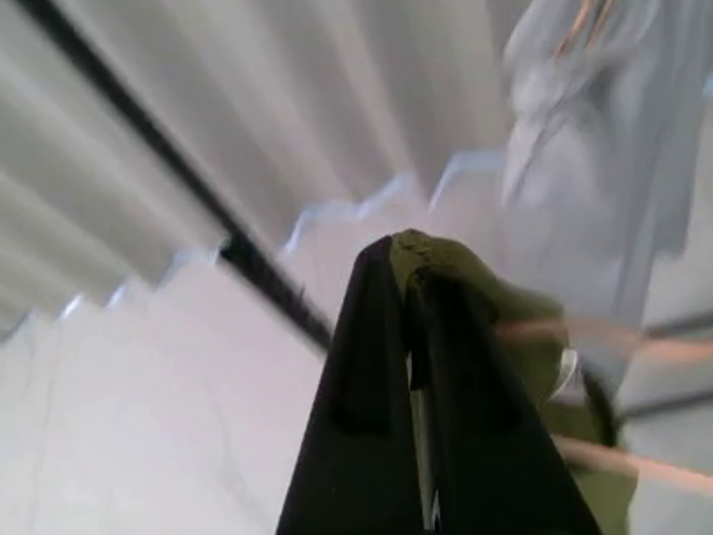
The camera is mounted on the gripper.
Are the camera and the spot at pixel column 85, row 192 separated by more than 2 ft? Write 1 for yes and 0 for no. 1
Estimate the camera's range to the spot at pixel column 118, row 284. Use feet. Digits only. 5.1
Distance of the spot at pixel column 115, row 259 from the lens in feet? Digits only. 4.8
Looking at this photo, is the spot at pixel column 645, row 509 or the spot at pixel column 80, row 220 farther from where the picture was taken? spot at pixel column 80, row 220
